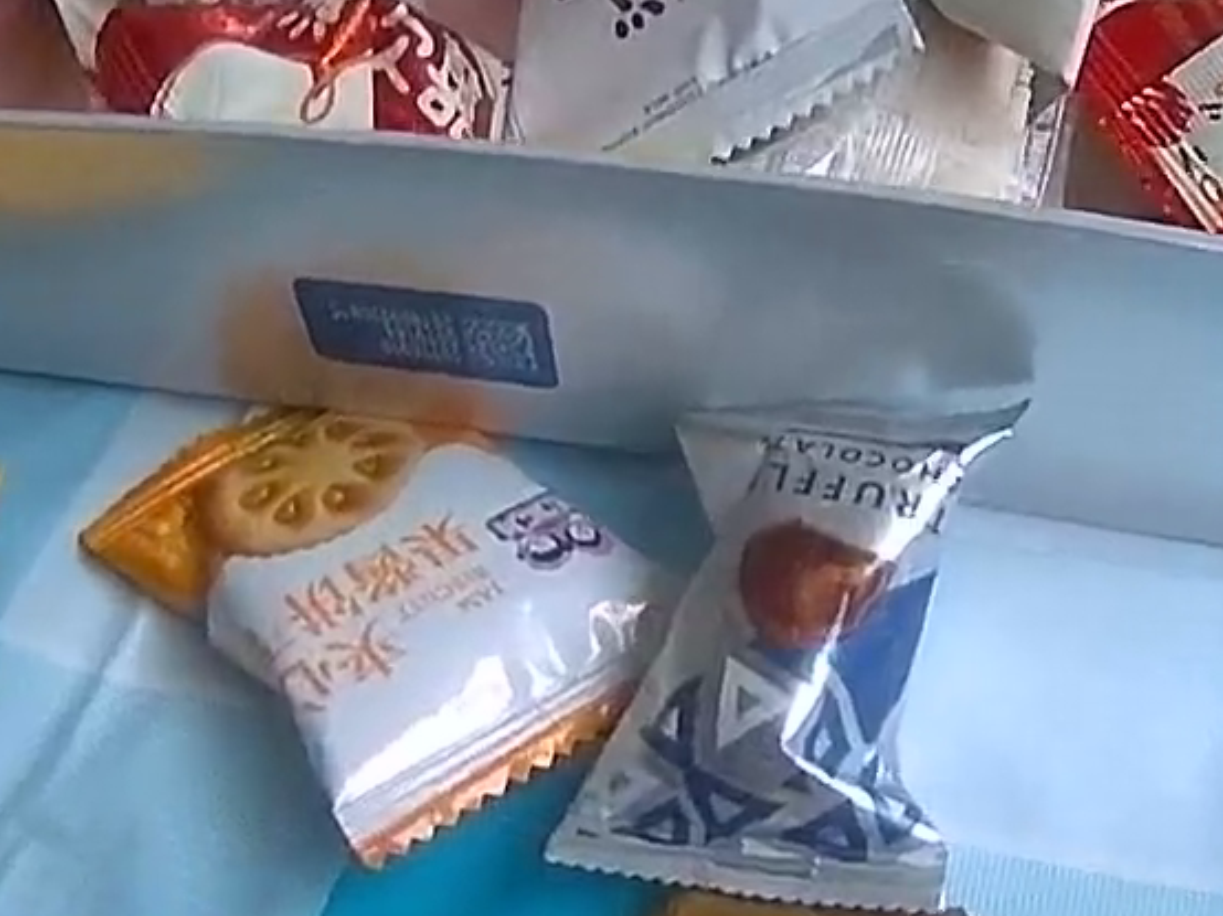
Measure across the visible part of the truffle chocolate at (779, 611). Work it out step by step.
Physical size ≈ 4.9 cm
Endpoints: (745, 898), (802, 424)
Size in pixels = sqrt((802 - 745)^2 + (898 - 424)^2) = 477 px
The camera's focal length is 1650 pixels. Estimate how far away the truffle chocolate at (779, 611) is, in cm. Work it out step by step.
Depth = focal length * physical size / size in pixels = 1650 * 4.9 / 477 = 16.9 cm
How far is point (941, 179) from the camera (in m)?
0.19
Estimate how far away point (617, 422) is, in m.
0.19
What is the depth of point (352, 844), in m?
0.16
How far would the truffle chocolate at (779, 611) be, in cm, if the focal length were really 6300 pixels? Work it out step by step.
Depth = focal length * physical size / size in pixels = 6300 * 4.9 / 477 = 64.7 cm
